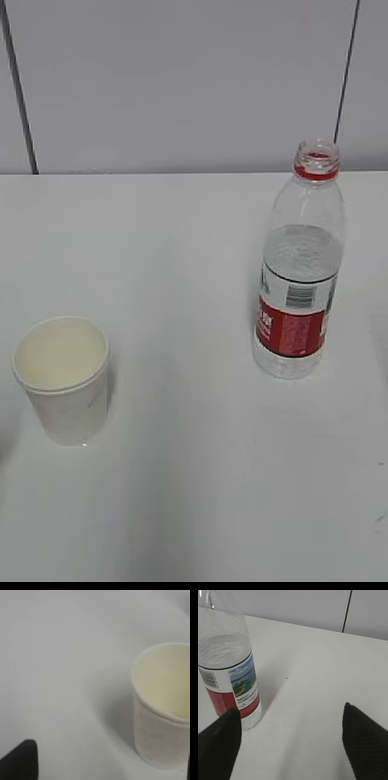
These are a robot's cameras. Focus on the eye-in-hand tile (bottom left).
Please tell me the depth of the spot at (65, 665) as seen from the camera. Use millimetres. 289
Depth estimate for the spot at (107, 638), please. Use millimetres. 322
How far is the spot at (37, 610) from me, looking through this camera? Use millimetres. 367
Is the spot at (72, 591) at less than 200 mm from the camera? no
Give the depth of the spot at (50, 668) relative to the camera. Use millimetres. 285
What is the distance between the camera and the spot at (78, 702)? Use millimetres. 252
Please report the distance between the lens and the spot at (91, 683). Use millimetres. 269
